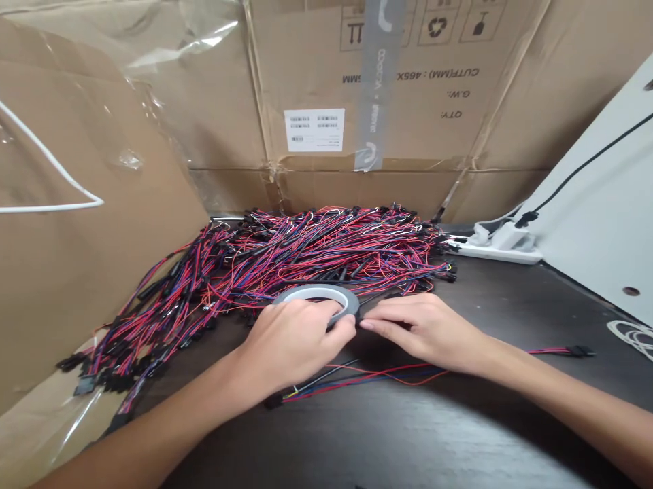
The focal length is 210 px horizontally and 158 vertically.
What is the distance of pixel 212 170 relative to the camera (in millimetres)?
449

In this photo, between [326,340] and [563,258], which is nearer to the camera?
[326,340]

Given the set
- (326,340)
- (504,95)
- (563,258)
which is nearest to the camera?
(326,340)

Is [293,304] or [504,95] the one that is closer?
[293,304]

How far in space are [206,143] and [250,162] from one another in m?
0.092

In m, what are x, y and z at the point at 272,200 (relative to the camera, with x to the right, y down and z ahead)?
(-0.131, -0.138, 0.503)

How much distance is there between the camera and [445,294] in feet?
1.125

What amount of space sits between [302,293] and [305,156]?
0.328 meters

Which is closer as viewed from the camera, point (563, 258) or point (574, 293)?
point (574, 293)

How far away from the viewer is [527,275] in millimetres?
386

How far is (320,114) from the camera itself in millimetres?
351

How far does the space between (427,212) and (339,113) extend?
313 mm

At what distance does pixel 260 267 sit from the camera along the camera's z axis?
1.099 ft

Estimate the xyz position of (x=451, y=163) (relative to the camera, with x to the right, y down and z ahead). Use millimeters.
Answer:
(214, -189, 386)

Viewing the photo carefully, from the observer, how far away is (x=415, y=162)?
1.292ft

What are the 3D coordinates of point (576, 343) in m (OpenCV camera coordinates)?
(0.289, 0.153, 0.269)

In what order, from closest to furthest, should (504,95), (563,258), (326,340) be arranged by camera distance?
(326,340) → (504,95) → (563,258)

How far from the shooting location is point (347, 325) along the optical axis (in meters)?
0.199

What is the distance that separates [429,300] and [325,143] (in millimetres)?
369

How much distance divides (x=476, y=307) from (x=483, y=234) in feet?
0.611

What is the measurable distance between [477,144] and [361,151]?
0.187 m

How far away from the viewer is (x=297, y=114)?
1.156ft

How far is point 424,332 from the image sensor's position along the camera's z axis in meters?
0.187
